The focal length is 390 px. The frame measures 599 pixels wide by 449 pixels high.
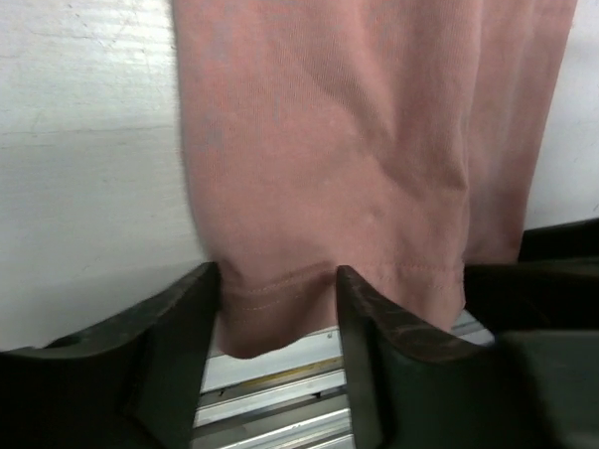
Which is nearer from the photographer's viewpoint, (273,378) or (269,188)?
(269,188)

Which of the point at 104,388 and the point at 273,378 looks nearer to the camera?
the point at 104,388

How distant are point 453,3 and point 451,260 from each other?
0.095 metres

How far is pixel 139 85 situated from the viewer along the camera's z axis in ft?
0.408

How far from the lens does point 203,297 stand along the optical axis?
121mm

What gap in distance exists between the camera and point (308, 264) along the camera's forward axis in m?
0.155

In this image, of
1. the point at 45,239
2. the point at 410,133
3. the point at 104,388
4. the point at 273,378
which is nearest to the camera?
the point at 104,388

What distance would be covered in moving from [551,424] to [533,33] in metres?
0.185

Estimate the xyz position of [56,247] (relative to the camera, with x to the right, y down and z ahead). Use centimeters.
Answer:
(-8.2, 0.8, 12.8)

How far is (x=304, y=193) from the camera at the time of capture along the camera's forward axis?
0.148m

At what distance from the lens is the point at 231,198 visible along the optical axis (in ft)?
0.454

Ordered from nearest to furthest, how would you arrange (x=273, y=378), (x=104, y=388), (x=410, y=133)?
(x=104, y=388)
(x=410, y=133)
(x=273, y=378)

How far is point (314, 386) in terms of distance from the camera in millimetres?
192

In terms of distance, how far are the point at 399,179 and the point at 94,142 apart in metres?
0.112

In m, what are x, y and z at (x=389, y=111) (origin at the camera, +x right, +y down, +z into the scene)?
(0.034, -0.042, 0.147)

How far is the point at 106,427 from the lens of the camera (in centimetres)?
6.3

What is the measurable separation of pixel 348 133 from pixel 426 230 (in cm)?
5.2

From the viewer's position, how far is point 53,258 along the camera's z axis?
5.04 inches

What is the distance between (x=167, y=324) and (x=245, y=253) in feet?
0.190

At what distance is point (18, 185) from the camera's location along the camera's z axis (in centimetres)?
11.9

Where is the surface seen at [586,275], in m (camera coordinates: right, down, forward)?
(0.093, 0.017, 0.127)

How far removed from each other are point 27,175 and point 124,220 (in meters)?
0.032

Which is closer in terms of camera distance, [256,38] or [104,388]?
[104,388]
